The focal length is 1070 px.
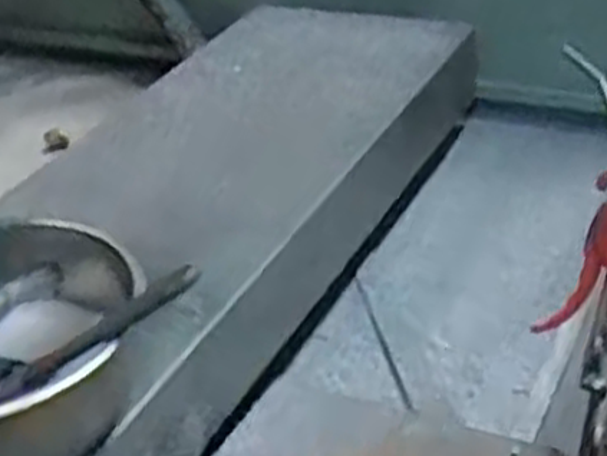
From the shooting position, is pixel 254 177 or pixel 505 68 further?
pixel 505 68

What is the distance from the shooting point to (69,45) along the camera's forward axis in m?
1.313

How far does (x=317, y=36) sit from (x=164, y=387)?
500 millimetres

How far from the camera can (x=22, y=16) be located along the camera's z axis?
1.300 meters

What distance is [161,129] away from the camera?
0.952 meters

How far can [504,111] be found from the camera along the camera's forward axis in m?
1.091

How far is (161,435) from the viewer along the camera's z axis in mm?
651

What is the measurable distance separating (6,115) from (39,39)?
0.366 feet

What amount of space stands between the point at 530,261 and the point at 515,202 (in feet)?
0.272

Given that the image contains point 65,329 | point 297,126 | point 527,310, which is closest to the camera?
point 65,329

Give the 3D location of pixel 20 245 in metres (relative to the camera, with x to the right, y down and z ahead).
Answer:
(-0.177, 0.011, 0.669)

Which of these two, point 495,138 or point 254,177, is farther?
point 495,138

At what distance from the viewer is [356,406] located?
27.02 inches

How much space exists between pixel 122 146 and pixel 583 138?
0.442 metres

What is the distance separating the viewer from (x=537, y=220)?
0.941m

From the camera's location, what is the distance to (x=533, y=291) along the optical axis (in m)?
0.869

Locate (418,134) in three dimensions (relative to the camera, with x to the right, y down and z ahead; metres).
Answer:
(0.119, -0.097, 1.105)

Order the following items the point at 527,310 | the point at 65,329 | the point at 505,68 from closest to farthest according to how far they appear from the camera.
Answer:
the point at 65,329 < the point at 527,310 < the point at 505,68

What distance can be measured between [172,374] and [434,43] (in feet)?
1.644

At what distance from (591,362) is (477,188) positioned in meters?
0.465

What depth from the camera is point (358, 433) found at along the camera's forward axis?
2.174 ft

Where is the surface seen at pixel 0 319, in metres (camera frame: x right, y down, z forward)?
(-0.188, 0.056, 0.660)

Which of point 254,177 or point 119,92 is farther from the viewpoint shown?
point 119,92
